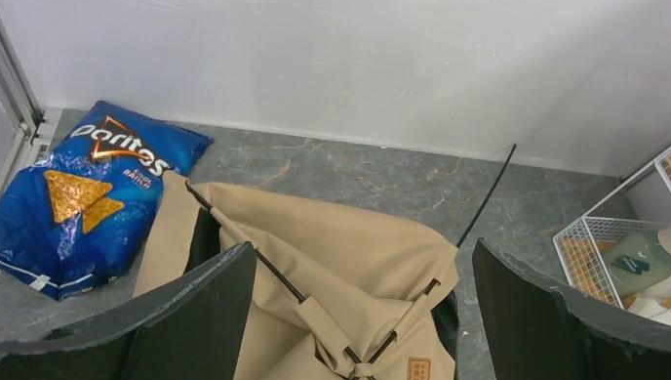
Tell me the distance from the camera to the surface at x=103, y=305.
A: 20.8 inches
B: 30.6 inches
A
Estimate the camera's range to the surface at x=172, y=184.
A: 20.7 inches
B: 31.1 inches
A
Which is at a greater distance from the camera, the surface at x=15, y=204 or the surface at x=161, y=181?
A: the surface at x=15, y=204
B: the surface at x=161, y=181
B
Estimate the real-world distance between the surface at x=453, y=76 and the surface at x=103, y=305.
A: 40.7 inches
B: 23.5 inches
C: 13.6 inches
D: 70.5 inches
B
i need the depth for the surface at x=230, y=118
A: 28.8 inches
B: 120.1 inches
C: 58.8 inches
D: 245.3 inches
A
